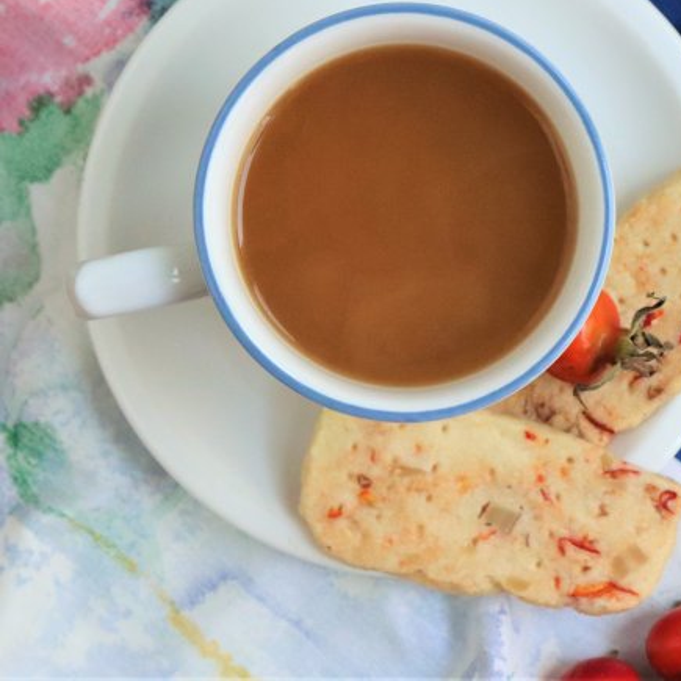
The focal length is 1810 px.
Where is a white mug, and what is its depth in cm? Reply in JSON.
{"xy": [224, 168], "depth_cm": 37.1}
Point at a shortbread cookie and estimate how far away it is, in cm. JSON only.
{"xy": [490, 509], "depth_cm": 42.1}
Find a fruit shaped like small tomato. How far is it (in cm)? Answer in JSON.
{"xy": [611, 346], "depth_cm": 40.3}
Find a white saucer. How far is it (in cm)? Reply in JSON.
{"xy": [248, 19], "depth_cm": 40.1}
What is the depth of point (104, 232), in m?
0.40
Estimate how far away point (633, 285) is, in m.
0.41
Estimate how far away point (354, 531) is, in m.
0.41
